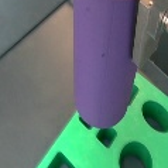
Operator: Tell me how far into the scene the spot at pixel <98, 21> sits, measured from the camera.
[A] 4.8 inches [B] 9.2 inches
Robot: A
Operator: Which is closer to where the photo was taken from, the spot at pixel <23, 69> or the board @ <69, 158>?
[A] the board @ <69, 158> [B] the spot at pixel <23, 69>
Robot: A
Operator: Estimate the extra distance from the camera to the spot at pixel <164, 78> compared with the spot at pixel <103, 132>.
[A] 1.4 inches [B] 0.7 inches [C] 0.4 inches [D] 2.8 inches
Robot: D
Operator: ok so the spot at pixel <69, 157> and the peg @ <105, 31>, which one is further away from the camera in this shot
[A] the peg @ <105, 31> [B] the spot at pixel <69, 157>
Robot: B
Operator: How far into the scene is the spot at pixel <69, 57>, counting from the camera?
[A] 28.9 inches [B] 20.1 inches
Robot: B
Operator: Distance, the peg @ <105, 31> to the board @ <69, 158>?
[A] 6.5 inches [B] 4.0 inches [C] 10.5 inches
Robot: C
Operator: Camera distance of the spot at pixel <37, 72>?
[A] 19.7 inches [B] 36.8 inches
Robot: A
